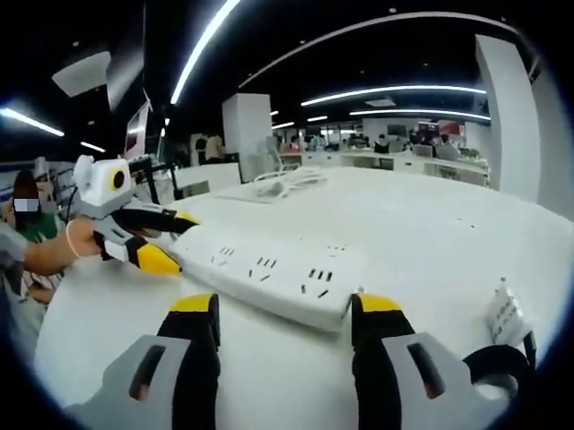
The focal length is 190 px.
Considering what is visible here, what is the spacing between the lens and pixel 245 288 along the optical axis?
0.136m

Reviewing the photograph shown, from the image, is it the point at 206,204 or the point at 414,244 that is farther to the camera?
the point at 206,204

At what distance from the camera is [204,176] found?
196.1 cm

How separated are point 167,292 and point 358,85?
5.051 metres

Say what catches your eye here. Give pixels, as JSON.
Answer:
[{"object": "white tag", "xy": [502, 313]}, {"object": "black cable", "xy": [489, 363]}]

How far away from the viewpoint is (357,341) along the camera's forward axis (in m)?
0.072

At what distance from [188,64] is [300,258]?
11.948 ft

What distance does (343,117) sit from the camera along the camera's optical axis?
14.953 feet

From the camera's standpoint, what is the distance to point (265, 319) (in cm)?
12.5

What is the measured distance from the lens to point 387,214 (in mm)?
296

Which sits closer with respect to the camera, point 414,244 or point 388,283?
point 388,283

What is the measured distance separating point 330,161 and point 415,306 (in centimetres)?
279.2

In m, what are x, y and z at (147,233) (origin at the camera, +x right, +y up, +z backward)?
(-0.191, -0.027, -0.210)

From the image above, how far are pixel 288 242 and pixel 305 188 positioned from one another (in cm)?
37.3

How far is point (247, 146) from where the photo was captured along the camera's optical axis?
4.301 metres

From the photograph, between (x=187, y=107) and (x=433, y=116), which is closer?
(x=433, y=116)

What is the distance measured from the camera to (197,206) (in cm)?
46.8

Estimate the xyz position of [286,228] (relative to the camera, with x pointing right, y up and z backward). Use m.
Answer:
(0.001, -0.022, -0.282)
